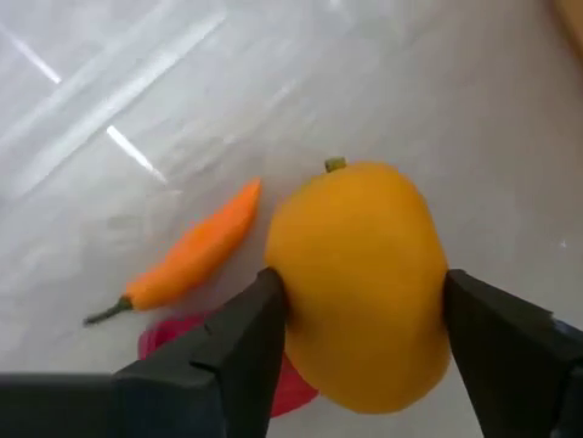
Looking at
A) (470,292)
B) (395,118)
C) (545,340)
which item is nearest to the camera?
(545,340)

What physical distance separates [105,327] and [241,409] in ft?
0.28

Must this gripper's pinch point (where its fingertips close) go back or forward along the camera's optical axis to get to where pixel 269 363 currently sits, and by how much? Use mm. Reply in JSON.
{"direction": "back", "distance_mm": 20}

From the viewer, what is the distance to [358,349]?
94 mm

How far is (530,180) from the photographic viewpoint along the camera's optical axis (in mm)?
163

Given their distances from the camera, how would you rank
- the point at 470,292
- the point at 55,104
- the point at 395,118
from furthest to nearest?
the point at 395,118, the point at 55,104, the point at 470,292

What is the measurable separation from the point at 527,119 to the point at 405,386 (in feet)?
0.42

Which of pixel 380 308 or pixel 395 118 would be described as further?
pixel 395 118

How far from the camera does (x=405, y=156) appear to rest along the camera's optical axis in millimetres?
150

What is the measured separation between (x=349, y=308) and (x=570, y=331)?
0.149 feet

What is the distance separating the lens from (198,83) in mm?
133

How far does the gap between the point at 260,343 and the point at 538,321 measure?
54mm

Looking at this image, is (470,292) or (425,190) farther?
(425,190)

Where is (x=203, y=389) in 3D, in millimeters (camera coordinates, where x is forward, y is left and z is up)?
(54, 12, -23)

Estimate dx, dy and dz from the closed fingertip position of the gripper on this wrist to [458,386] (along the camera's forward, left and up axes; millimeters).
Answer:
(58, -54, -53)

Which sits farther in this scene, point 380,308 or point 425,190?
point 425,190

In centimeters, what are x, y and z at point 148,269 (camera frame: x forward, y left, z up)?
(13.6, 4.8, -1.7)

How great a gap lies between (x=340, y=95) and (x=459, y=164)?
5.7 cm

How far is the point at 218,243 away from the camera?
0.13m

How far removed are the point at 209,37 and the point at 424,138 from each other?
86 mm

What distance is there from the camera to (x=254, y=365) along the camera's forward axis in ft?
0.25

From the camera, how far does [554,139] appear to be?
0.536 ft

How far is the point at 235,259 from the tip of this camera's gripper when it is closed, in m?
0.05

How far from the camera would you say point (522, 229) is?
0.542 ft

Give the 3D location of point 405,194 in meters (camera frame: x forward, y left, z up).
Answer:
(0.102, -0.030, 0.007)

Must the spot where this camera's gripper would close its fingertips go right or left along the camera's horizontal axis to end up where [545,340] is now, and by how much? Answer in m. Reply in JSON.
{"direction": "right", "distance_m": 0.023}

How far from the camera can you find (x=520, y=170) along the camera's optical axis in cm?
16.2
